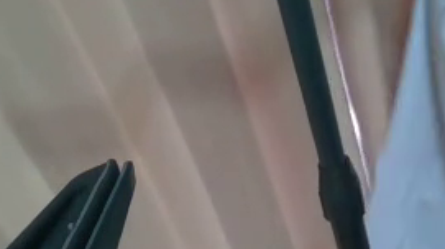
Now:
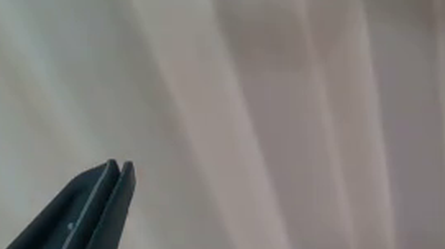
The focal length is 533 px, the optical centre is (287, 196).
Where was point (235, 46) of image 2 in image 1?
[36, 143]
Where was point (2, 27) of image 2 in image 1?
out of view
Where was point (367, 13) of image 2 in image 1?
[169, 92]
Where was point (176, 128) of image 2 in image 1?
out of view
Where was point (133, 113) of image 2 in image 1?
out of view
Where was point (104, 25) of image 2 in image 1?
out of view
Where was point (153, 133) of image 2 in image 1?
out of view
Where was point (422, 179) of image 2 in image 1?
[267, 243]
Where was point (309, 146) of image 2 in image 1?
[142, 232]
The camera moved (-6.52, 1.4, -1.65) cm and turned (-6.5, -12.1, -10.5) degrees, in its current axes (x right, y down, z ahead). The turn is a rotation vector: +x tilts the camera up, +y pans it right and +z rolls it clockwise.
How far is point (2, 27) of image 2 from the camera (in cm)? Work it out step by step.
Same point in image 1: out of view, so can't triangulate
Estimated depth ~ 60.8 cm
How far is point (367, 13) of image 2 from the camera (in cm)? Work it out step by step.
Same point in image 1: (169, 92)
Lens distortion: small
Corrected for the turn = (169, 92) rotated by (6.5, 12.1, 10.5) degrees = (308, 21)
Parallax in x = 308 - 367 = -59 px
Pixels from centre = 308 - 287 = 21 px
Depth = (focal length * move right - pixels from centre * move ahead) / parallax = (533 * (-6.52) - 21 * (-1.65)) / (-59) = (-3475.16 - (-34.65)) / (-59) = -3440.51 / (-59) = 58.3 cm
